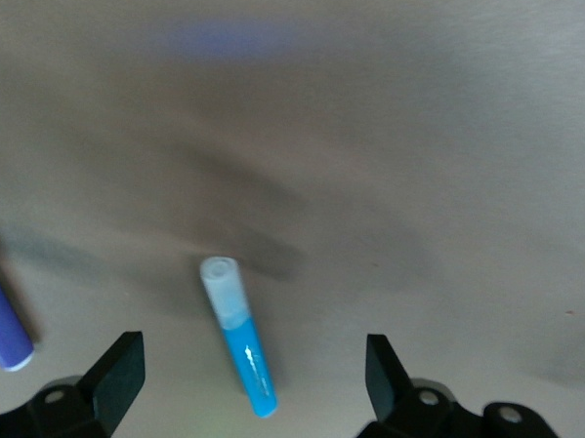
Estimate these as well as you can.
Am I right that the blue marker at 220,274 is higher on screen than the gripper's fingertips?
Yes.

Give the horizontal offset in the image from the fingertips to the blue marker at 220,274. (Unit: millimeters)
Looks like 18 mm left.

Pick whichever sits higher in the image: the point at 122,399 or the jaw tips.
In the image, the jaw tips appear higher than the point at 122,399.

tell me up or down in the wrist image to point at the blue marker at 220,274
Direction: up.

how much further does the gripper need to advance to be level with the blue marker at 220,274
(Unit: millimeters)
Around 6 mm to go.

